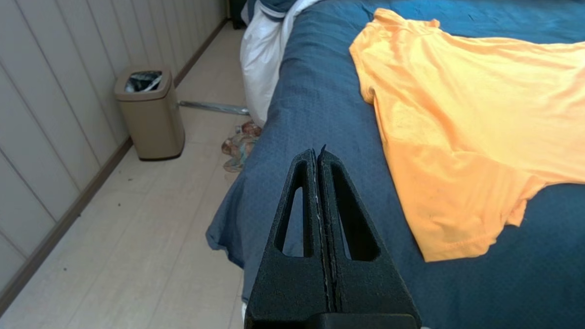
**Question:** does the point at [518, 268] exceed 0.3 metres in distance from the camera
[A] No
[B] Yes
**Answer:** B

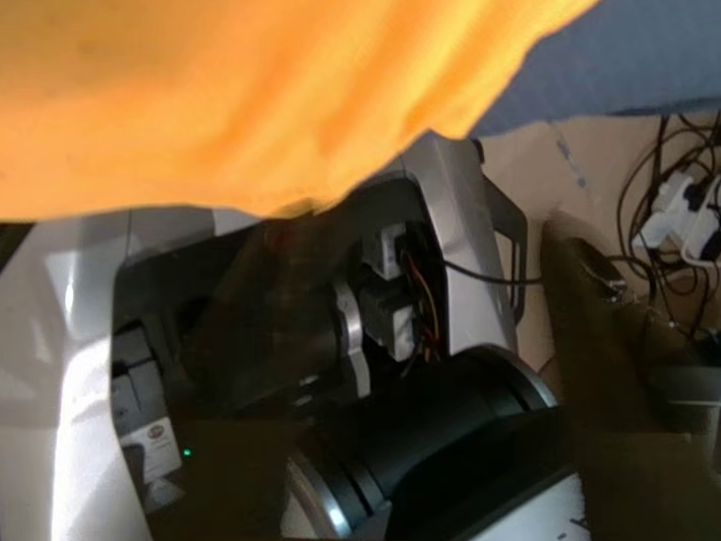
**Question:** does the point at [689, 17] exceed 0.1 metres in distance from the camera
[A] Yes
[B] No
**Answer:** A

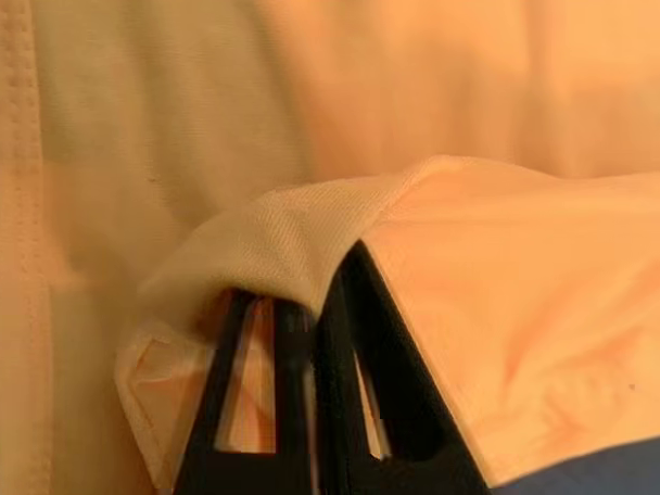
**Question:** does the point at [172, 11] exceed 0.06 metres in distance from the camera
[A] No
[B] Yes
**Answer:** B

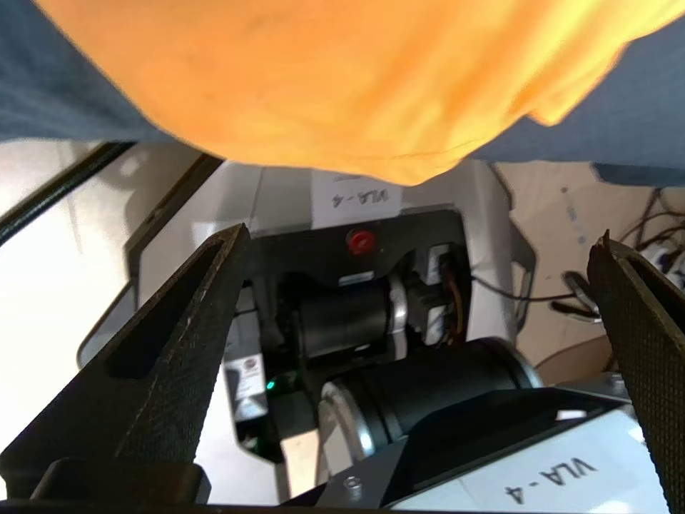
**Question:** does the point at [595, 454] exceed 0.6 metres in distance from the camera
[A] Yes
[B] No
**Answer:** B

